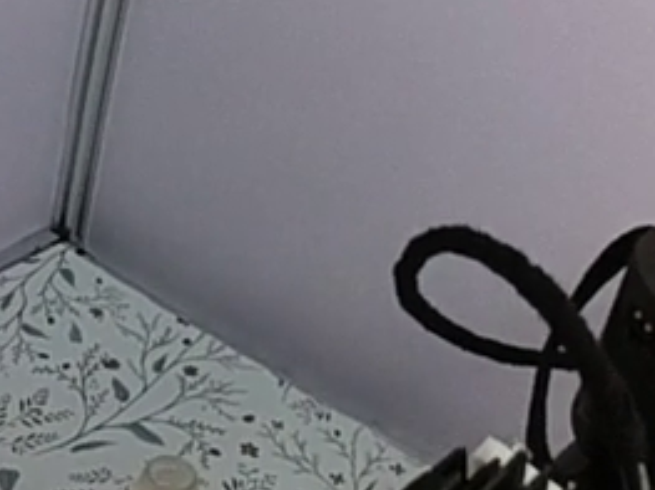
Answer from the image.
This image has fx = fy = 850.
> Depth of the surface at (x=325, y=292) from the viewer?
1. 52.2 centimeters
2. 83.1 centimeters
2
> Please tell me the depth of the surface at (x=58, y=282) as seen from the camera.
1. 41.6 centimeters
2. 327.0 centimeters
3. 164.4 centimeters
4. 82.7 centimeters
4
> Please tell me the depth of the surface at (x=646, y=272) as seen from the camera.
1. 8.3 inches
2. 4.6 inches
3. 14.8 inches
1
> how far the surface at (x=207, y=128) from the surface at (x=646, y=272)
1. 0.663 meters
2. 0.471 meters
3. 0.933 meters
1
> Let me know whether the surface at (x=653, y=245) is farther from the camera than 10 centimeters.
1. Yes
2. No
1
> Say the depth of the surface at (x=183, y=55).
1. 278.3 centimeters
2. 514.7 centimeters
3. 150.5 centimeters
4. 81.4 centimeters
4
